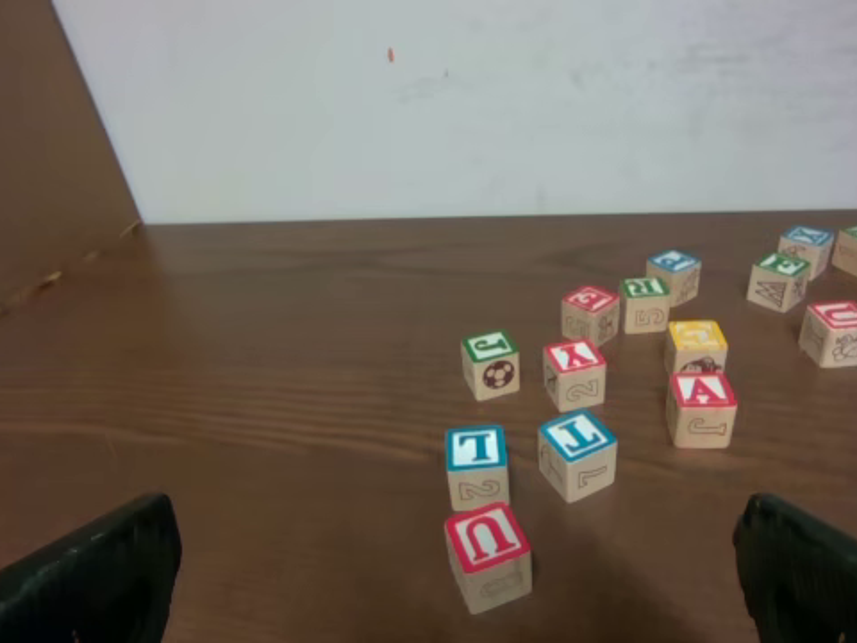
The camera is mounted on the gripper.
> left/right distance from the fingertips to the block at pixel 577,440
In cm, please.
6.4 cm to the right
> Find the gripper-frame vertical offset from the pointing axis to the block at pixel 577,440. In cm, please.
11.0 cm down
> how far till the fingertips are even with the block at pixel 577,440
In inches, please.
Around 6.6 in
